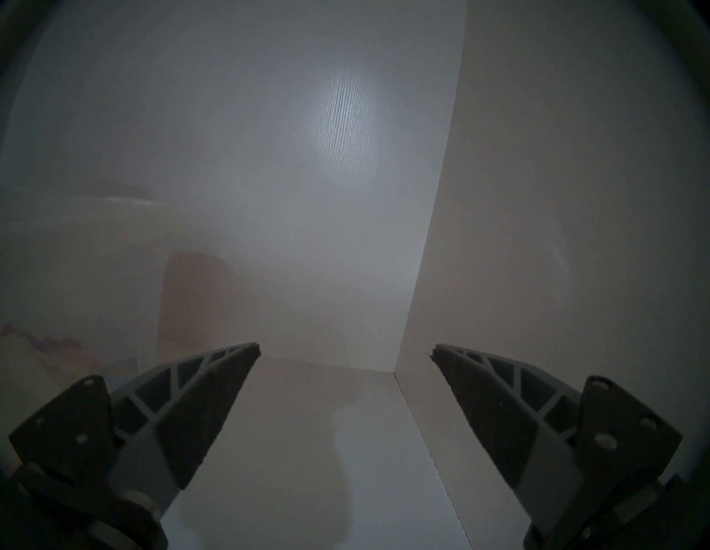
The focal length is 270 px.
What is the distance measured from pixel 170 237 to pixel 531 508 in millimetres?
530

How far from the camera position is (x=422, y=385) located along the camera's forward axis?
38.6cm

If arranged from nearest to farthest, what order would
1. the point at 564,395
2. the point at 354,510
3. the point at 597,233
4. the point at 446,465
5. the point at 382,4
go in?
the point at 564,395 → the point at 597,233 → the point at 354,510 → the point at 446,465 → the point at 382,4

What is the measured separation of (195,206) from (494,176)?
44.1 centimetres

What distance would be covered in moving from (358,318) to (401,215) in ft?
0.646

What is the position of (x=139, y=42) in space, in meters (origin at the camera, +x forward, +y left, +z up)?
(0.353, 0.377, 0.408)

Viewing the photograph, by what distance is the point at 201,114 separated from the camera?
1.302 feet

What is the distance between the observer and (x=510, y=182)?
0.261 meters

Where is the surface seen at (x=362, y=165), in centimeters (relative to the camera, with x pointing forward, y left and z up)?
(43.5, -1.9, 17.4)

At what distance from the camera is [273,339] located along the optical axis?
482 millimetres

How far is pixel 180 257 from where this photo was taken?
0.439 meters

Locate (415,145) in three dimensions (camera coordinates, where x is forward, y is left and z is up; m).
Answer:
(0.434, -0.106, 0.209)

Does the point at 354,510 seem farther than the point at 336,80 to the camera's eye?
No

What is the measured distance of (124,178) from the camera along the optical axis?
1.322 feet

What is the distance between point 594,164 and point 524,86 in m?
0.145

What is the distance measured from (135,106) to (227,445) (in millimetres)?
537

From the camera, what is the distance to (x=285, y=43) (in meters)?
0.385

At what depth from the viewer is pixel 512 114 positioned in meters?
0.263

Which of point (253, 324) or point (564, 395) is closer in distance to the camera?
point (564, 395)

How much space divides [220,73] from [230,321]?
1.375 feet

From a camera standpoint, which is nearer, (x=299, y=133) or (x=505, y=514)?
(x=505, y=514)

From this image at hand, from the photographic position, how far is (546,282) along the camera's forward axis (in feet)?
0.650

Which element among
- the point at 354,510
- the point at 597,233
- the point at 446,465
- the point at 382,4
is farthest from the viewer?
the point at 382,4
